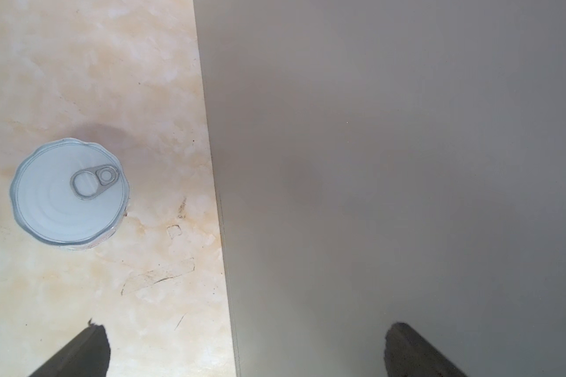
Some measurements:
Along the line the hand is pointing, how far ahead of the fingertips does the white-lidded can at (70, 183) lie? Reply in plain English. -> About 5.0 in along the axis.
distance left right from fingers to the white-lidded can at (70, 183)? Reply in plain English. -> Probably 4.8 in to the left.
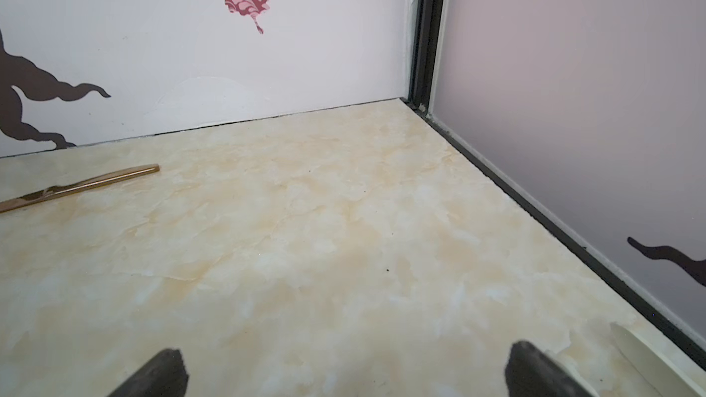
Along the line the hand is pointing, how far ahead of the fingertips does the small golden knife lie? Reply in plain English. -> About 10.1 in along the axis.
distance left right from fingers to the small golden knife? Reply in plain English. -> Probably 12.3 in to the left.
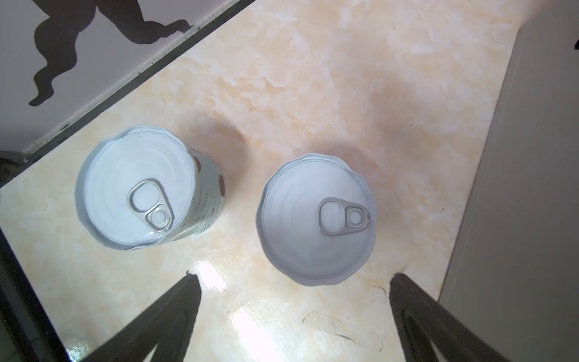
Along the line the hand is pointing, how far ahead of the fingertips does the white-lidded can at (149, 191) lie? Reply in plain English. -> About 1.9 in along the axis.
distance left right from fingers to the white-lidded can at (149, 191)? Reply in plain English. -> Probably 3.5 in to the left.
